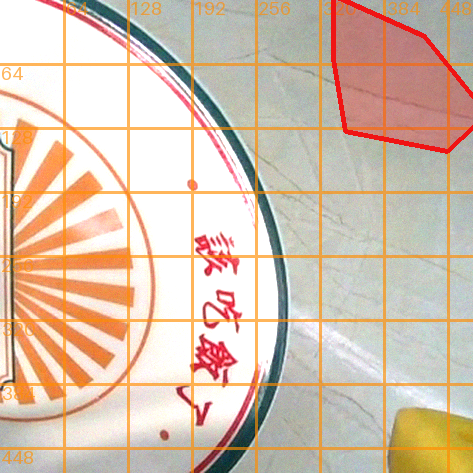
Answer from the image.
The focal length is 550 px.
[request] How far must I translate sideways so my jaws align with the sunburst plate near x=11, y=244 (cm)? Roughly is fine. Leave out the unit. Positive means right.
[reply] -5
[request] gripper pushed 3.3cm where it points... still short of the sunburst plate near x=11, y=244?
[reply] Yes.
